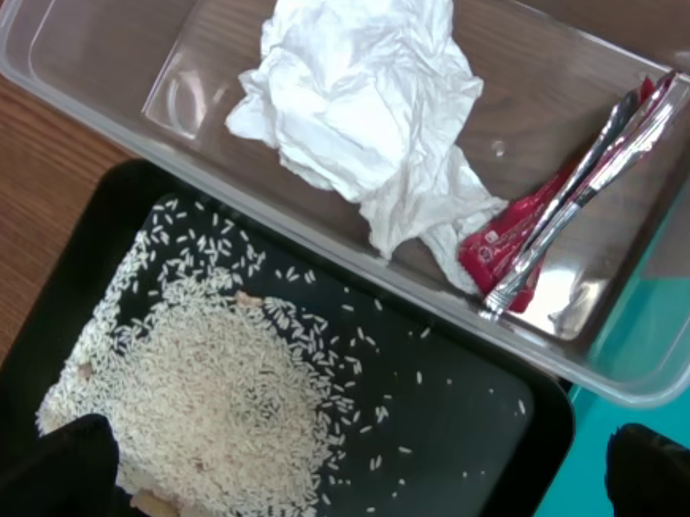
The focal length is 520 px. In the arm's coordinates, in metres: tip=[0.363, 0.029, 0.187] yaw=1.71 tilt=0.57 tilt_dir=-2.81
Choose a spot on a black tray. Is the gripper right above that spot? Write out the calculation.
Black tray: pixel (456, 421)
Where the gripper would land: (403, 359)
Offset right in the picture ≈ 0.029 m
Offset up in the picture ≈ -0.033 m
Picture right, in the arm's axes = (cos(yaw), sin(yaw)) = (cos(1.71), sin(1.71)) = (-0.139, 0.990)
Picture up, in the arm's axes = (-sin(yaw), cos(yaw)) = (-0.990, -0.139)
Move = offset right * picture right + offset up * picture up = 0.029 * (-0.139, 0.990) + (-0.033) * (-0.990, -0.139) = (0.029, 0.033) m
Target = tip + move = (0.363, 0.029) + (0.029, 0.033) = (0.392, 0.062) m
Distance to move = sqrt(0.029^2 + 0.033^2) = 0.044 m
Lined up (within 0.02 m)? 0.044 >= 0.02, so no
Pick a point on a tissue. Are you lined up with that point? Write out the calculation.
Tissue: pixel (360, 88)
Where the gripper would land: (403, 359)
Offset right in the picture ≈ -0.022 m
Offset up in the picture ≈ 0.141 m
Picture right, in the arm's axes = (cos(yaw), sin(yaw)) = (cos(1.71), sin(1.71)) = (-0.139, 0.990)
Picture up, in the arm's axes = (-sin(yaw), cos(yaw)) = (-0.990, -0.139)
Move = offset right * picture right + offset up * picture up = -0.022 * (-0.139, 0.990) + 0.141 * (-0.990, -0.139) = (-0.137, -0.041) m
Target = tip + move = (0.363, 0.029) + (-0.137, -0.041) = (0.226, -0.012) m
Distance to move = sqrt((-0.137)^2 + (-0.041)^2) = 0.143 m
Lined up (within 0.02 m)? 0.143 >= 0.02, so no
